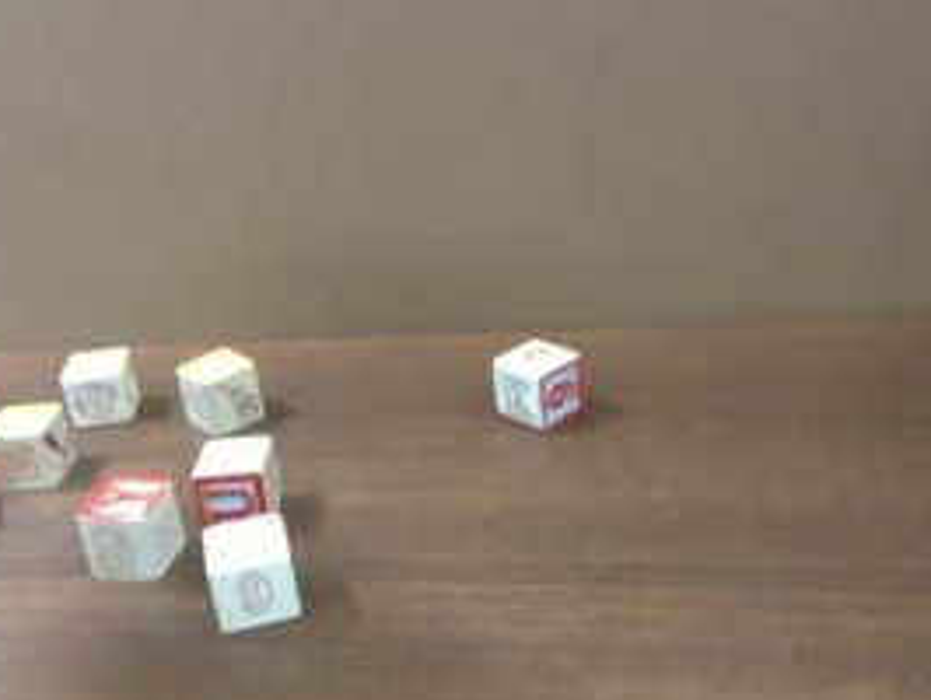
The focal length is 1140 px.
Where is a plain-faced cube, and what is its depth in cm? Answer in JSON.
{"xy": [537, 372], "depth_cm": 52.2}
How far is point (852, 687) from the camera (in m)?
0.362
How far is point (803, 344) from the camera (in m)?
0.584
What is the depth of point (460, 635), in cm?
40.5
